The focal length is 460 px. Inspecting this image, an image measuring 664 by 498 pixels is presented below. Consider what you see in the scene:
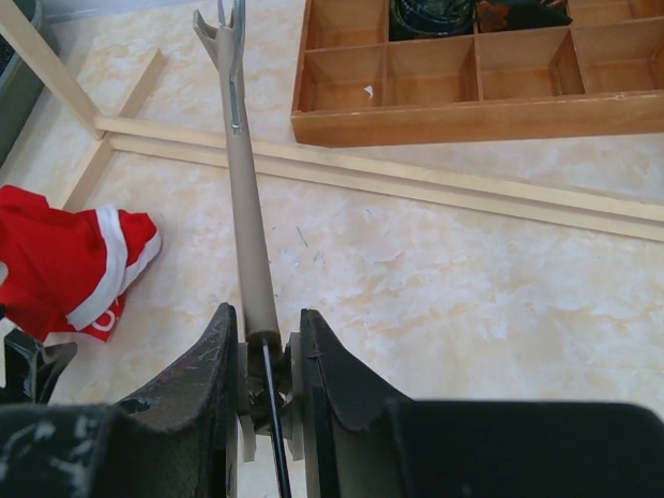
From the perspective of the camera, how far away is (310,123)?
44.5cm

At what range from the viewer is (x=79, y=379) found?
1.308 feet

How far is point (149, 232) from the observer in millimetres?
417

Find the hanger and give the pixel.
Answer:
[251,227]

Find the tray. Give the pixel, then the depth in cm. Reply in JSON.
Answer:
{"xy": [501, 117], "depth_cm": 42.8}

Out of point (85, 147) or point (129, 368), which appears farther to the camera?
point (85, 147)

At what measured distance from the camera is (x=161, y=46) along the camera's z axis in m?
0.588

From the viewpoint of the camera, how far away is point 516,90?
475mm

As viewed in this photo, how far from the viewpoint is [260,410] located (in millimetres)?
120

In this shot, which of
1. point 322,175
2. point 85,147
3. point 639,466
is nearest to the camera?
point 639,466

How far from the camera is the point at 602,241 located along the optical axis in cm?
39.8

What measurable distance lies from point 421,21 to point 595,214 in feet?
0.782

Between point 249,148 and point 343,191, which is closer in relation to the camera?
point 249,148

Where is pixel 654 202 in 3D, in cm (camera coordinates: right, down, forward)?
(23.8, -3.4, 36.3)

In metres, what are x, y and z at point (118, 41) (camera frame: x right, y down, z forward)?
(-0.292, -0.283, 0.606)

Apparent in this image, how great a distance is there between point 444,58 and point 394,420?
49.4cm

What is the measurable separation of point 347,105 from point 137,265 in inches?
10.60

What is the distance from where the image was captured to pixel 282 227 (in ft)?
1.453

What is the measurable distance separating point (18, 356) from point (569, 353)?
0.382 meters
